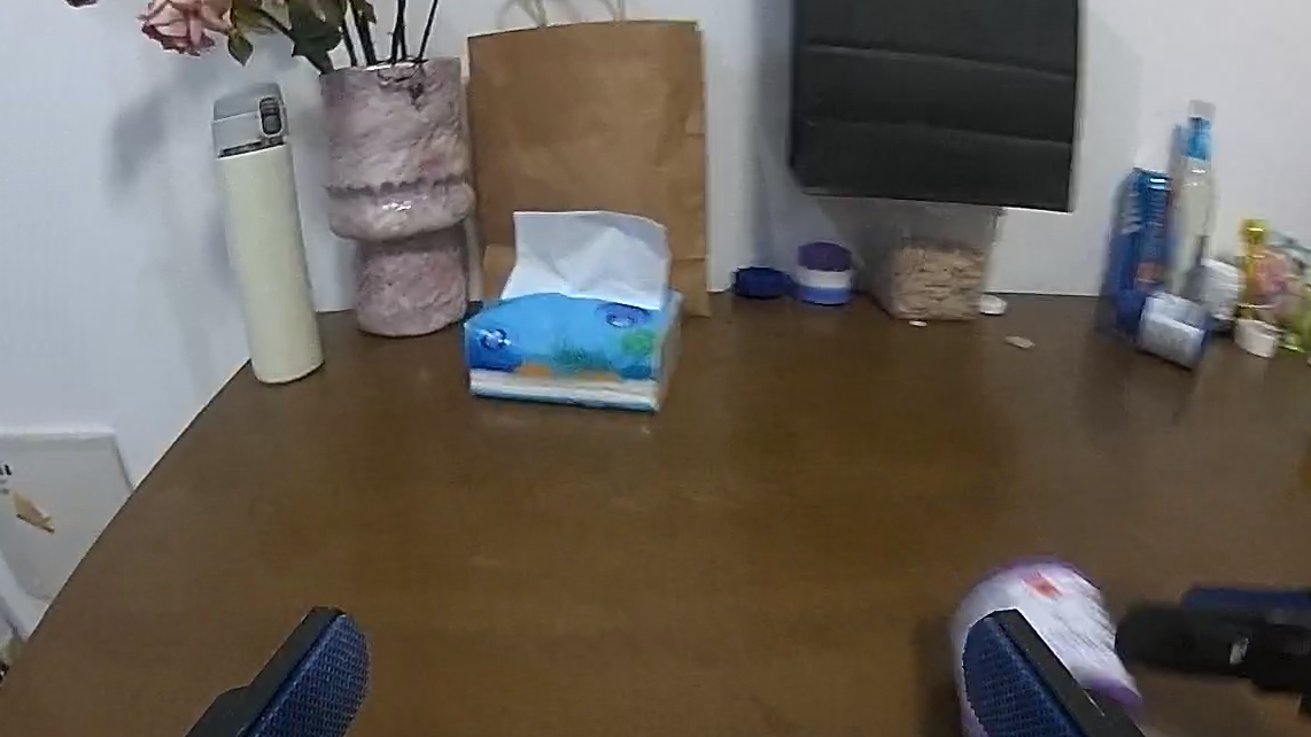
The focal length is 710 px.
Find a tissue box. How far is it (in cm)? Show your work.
Location: (543, 348)
Edges: (573, 297), (573, 403)
Size in the image = 403 - 297 = 106 px
True size ≈ 7.1 cm
Distance from the camera = focal length × true size / size in the image = 710 × 7.1 / 106 = 47.6 cm
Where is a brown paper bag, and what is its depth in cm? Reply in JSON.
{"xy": [582, 115], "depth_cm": 56.4}
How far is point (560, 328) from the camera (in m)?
0.460
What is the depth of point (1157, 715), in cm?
22.9
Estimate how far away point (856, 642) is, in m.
0.287
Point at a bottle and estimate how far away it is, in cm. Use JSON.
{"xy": [1194, 187], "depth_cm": 63.2}
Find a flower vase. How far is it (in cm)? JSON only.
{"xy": [396, 183], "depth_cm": 51.4}
